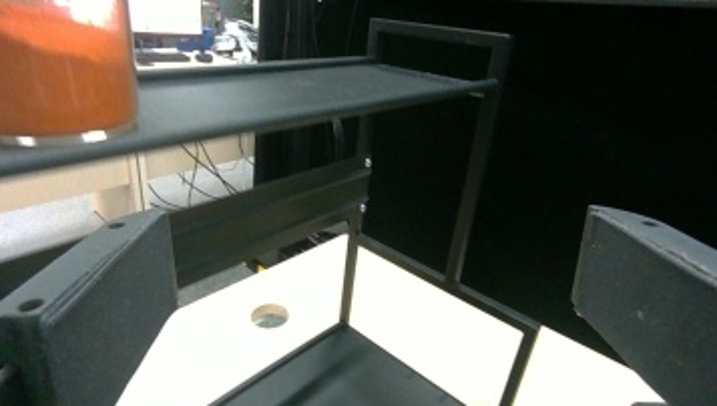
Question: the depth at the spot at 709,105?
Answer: 90.6 cm from the camera.

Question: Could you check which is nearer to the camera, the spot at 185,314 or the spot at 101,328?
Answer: The spot at 101,328 is closer to the camera.

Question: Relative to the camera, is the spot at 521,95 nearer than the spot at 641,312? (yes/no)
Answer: no

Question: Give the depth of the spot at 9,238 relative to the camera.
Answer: Roughly 173.5 cm from the viewpoint.

